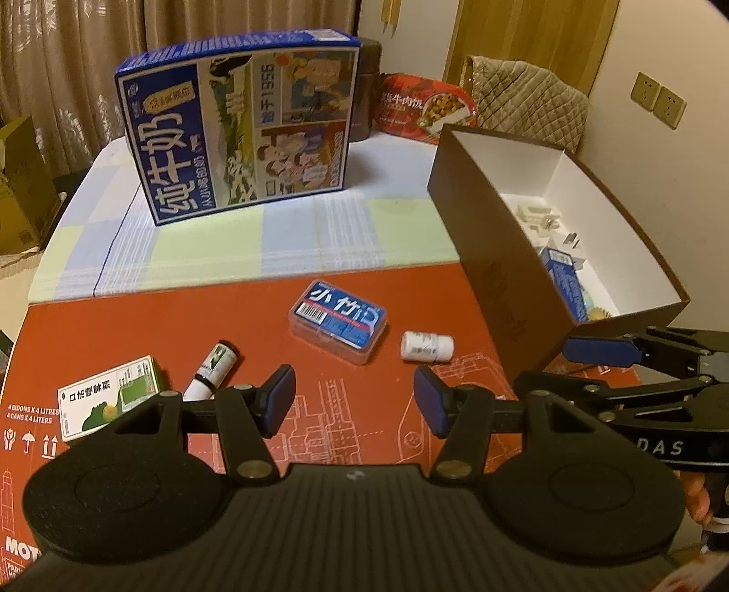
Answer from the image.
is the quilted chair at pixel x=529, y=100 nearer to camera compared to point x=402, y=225 no
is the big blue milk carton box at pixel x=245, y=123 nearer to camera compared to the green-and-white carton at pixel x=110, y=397 no
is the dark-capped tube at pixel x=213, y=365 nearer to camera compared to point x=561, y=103 yes
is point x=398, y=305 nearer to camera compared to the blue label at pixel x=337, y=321 no
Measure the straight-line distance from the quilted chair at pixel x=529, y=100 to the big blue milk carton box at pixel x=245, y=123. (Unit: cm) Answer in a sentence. The 3D distance between the quilted chair at pixel x=529, y=100 and the big blue milk carton box at pixel x=245, y=123 comes to 67.6 centimetres.
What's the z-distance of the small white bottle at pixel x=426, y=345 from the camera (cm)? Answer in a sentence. In camera coordinates, the small white bottle at pixel x=426, y=345 has a depth of 30.7 centimetres.
